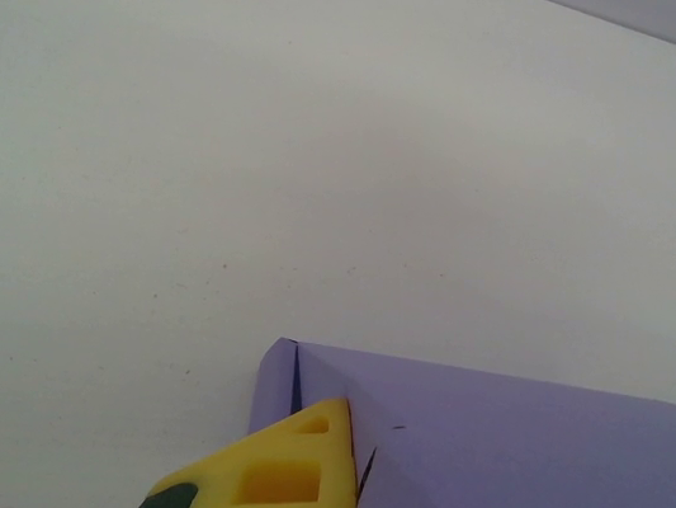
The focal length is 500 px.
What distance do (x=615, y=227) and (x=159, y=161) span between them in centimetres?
25.5

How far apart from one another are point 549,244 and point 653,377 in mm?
84

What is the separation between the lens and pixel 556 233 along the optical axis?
0.901 ft

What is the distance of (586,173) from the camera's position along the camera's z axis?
1.004ft

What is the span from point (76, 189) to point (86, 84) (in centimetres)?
5.7

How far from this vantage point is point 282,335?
0.201 m

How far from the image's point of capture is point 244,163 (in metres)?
0.233

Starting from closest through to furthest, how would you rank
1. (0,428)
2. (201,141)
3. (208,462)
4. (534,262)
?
(208,462), (0,428), (201,141), (534,262)

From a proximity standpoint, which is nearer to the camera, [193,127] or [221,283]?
[221,283]

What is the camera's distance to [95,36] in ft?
0.785

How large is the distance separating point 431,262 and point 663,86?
0.286m

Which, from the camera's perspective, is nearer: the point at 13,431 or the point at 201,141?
the point at 13,431

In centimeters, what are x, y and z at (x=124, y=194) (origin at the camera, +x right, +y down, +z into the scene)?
(-8.9, -2.5, 20.8)

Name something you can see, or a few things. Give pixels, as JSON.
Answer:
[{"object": "folded card", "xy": [532, 465]}]

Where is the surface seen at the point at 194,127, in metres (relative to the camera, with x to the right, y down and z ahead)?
(-0.068, -0.059, 0.233)

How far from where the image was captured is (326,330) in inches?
8.19

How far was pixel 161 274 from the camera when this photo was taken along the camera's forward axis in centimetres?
19.8

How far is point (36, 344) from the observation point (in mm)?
173
